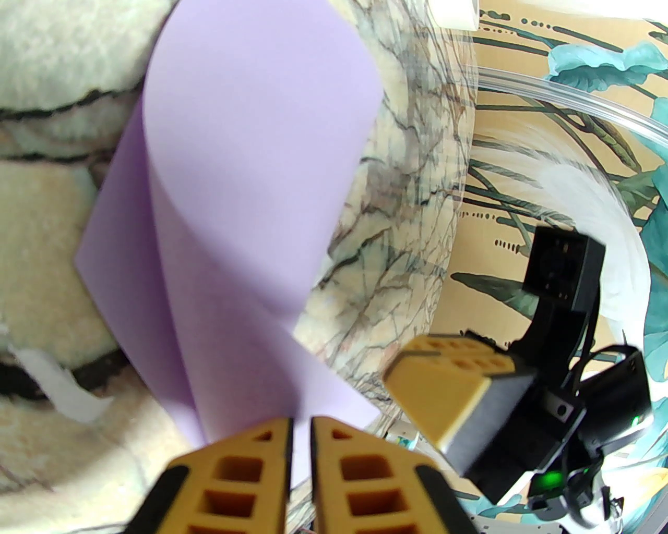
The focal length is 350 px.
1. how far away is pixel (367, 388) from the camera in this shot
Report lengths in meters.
0.296
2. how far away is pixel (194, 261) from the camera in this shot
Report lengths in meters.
0.083
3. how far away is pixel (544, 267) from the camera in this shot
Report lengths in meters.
0.155
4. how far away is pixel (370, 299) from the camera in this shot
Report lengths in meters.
0.228
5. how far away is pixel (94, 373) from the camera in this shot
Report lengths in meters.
0.068
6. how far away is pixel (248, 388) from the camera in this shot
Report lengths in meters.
0.089
